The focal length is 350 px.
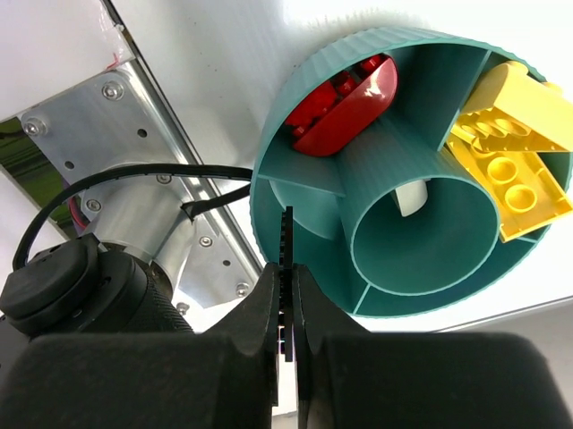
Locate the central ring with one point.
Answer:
[439, 259]

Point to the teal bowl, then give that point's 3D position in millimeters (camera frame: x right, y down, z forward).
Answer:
(358,49), at (26, -68, 140)

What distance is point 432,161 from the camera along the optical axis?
139 mm

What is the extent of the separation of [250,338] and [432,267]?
0.12m

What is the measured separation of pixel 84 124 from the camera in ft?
0.67

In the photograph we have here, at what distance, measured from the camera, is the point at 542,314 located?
0.37 m

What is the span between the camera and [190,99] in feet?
0.75

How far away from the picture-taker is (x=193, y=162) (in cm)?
25.3

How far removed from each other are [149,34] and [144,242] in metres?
0.12

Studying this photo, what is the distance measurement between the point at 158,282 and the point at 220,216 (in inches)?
3.31

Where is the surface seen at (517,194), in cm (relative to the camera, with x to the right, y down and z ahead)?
(10.7, -1.2, 16.5)

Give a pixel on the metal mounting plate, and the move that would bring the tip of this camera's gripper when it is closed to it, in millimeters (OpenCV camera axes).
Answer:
(119, 130), offset (-101, -75, 60)

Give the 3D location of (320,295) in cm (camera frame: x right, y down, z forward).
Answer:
(0.8, 2.2, 10.3)

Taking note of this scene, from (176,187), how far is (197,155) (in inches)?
1.07

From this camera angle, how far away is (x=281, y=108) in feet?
0.50

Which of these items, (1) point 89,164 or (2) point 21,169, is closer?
(1) point 89,164

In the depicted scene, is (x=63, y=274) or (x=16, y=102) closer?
(x=63, y=274)

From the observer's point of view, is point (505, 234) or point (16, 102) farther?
point (16, 102)

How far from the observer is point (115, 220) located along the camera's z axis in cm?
20.4

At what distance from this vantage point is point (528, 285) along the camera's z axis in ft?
1.07
